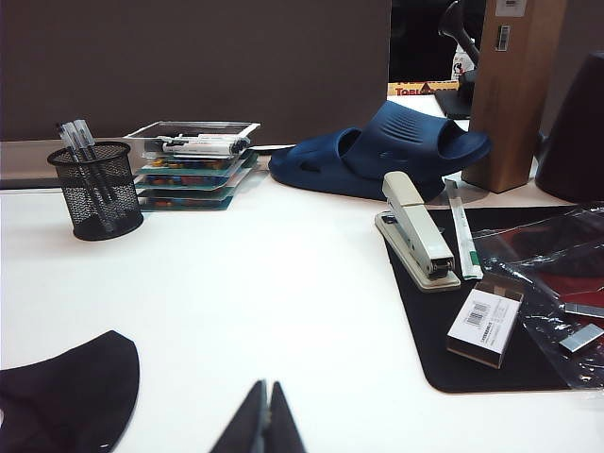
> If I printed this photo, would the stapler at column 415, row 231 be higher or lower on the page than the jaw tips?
Higher.
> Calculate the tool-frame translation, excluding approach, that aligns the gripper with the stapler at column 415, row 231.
106 mm to the right; 137 mm down.
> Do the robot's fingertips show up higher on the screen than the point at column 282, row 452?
Yes.
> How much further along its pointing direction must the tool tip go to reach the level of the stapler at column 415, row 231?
Roughly 284 mm.
